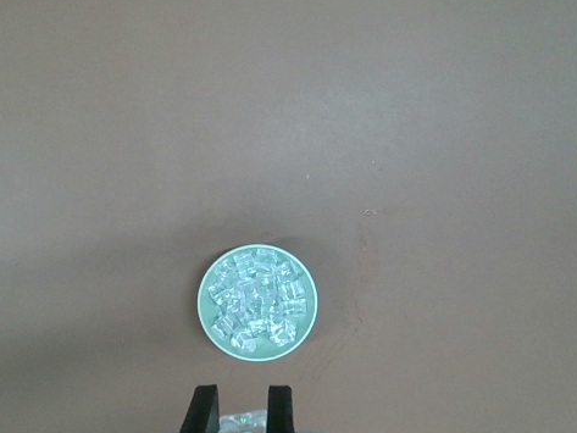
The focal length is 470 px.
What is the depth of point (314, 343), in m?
0.590
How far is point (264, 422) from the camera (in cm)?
16.7
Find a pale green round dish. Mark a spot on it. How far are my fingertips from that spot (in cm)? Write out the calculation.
Where the fingertips would meet: at (242, 411), depth ≈ 16.4 cm
Pale green round dish: at (266, 353), depth ≈ 54.8 cm
Forward = object depth - fingertip depth = 54.8 - 16.4 = 38.4 cm
Right of the fingertips ≈ 0.3 cm
Down from the fingertips ≈ 7.2 cm
Straight-line distance = sqrt(forward^2 + right^2 + down^2) = sqrt(38.4^2 + 0.3^2 + 7.2^2) = 39.1 cm
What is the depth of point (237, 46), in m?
0.543
